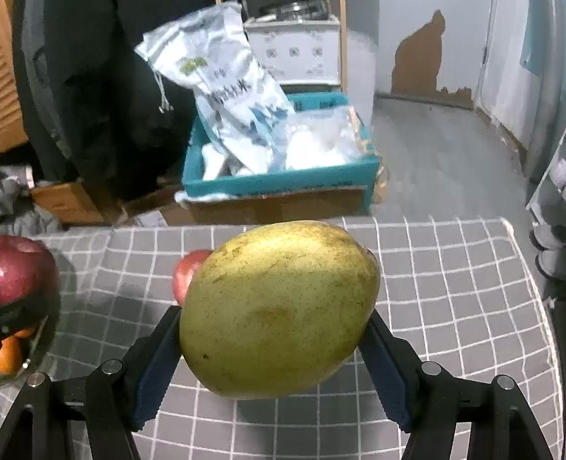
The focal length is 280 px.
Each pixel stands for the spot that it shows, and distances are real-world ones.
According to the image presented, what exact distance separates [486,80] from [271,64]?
1439 millimetres

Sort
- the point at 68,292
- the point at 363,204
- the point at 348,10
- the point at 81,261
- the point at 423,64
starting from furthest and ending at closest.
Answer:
the point at 423,64 → the point at 348,10 → the point at 363,204 → the point at 81,261 → the point at 68,292

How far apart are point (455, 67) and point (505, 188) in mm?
791

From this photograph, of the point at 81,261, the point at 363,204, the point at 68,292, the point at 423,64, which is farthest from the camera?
the point at 423,64

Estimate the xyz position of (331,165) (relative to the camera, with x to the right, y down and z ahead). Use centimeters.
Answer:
(8.5, -11.4, 48.6)

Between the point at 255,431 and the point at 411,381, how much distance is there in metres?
0.220

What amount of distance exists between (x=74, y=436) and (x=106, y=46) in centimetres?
62.6

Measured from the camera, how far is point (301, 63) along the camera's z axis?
1.940 ft

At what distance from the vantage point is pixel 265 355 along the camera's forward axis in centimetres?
8.2

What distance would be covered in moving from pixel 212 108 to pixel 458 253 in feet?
1.504

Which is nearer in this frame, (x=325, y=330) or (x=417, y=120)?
(x=325, y=330)

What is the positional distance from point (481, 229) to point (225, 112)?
0.455 meters

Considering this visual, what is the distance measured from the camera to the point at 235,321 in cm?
8.3

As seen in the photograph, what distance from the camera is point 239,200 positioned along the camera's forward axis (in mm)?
492

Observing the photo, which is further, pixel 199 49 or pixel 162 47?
pixel 199 49

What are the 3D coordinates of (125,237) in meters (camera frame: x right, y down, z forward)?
(-0.218, 0.009, 0.349)

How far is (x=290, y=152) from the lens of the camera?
0.497 meters

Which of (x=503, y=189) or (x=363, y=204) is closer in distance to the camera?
(x=363, y=204)

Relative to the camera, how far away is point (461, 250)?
1.011 ft

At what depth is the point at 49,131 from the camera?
0.475m

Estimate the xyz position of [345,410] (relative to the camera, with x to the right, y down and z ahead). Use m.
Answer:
(0.062, 0.173, 0.227)

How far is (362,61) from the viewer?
0.861m

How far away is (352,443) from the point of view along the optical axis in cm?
20.3
